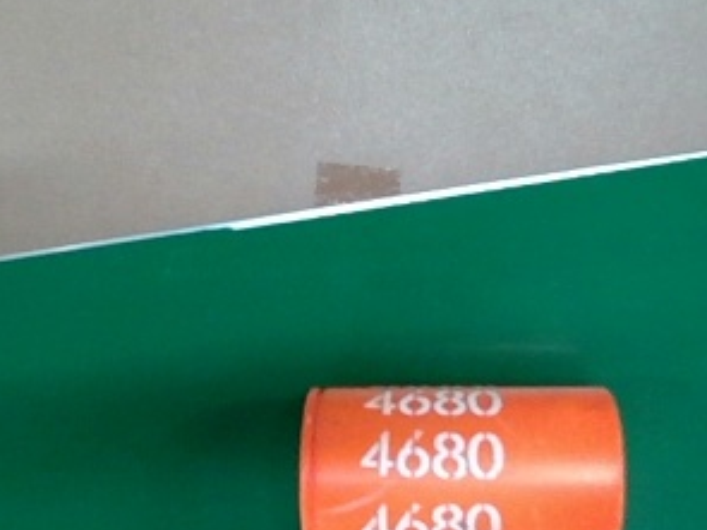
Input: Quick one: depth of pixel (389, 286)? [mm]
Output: roughly 261 millimetres
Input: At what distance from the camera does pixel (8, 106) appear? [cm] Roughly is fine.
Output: roughly 34 centimetres
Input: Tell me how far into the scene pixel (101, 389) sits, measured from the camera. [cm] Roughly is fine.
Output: roughly 27 centimetres
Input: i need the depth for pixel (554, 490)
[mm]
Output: roughly 201 millimetres
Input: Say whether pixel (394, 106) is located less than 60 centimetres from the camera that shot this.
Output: yes
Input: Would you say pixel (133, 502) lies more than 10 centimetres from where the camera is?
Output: yes
